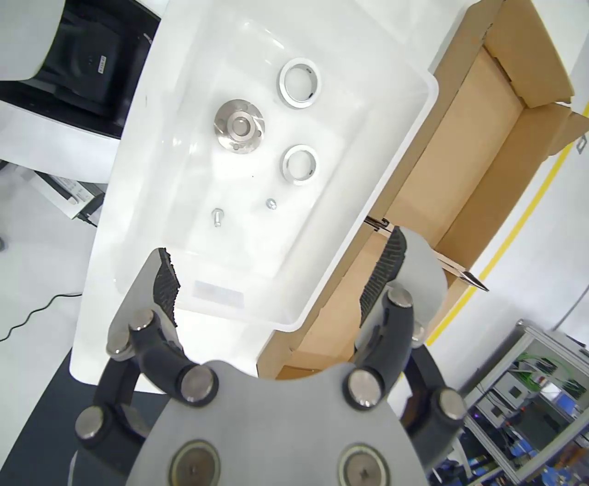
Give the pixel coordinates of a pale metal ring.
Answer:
(299, 83)

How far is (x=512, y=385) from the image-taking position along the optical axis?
1.948m

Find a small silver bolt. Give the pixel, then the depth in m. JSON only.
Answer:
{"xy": [216, 216], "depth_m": 0.282}

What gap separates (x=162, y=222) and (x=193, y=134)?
0.368 feet

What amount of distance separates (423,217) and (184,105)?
384 mm

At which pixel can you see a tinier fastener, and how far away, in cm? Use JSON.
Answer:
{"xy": [271, 202], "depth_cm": 29.3}

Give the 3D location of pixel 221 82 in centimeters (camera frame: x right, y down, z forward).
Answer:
(-6.7, -16.4, 23.2)

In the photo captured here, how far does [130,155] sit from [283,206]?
7.20 inches

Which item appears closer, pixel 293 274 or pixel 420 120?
pixel 420 120

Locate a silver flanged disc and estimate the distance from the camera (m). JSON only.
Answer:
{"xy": [239, 125], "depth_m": 0.236}

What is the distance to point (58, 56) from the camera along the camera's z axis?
0.450m

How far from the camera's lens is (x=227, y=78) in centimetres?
23.2

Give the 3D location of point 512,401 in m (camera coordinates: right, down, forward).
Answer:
(2.242, 1.615, 1.893)

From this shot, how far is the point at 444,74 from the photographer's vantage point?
10.10 inches

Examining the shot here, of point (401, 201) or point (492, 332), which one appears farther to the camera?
point (492, 332)

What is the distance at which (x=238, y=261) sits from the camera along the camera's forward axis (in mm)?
317

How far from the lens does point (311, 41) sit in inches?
9.25

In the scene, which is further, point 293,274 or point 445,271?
point 445,271

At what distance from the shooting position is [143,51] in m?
0.514

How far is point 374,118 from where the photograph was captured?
0.934 feet

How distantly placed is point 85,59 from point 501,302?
114.35 inches
